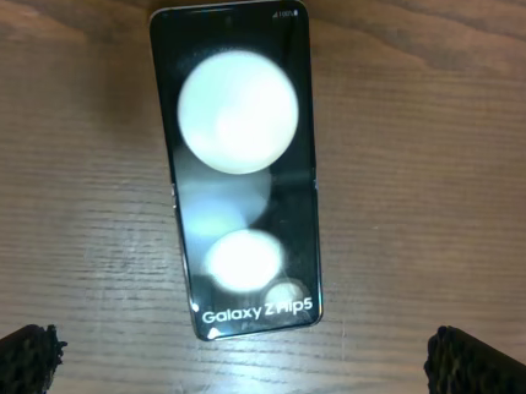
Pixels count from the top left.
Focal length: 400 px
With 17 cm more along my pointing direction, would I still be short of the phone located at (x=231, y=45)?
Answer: Nope
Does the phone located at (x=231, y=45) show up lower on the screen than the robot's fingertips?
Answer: Nope.
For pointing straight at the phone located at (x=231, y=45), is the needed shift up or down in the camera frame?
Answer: For the fingers to point right at the phone located at (x=231, y=45), the wrist-cam view says move up.
